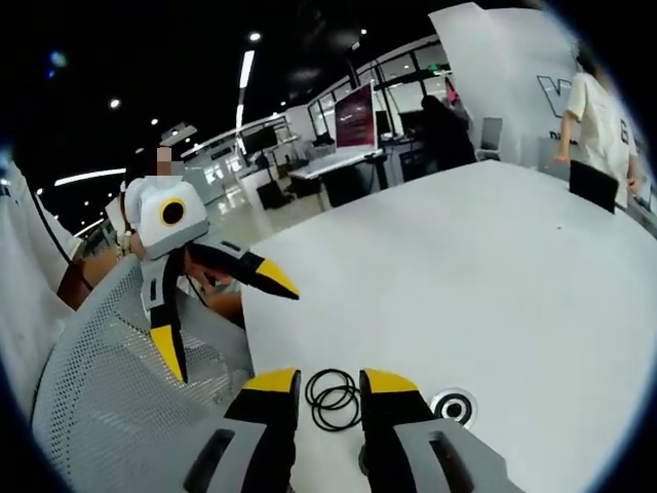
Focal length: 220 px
**Measured from the camera, is pixel x=178, y=217 farther than pixel x=393, y=151? True or false?**
false

**What's the depth to pixel x=427, y=88?**
235.0 cm

**Determine whether pixel x=358, y=330 is positioned at a distance of less than 50 cm from the camera. True or false?**
true

**I'd like the distance from the camera to pixel x=508, y=269.**
23.2 cm

**What's the z-distance of pixel x=247, y=265 from the camera?**
19.5 cm

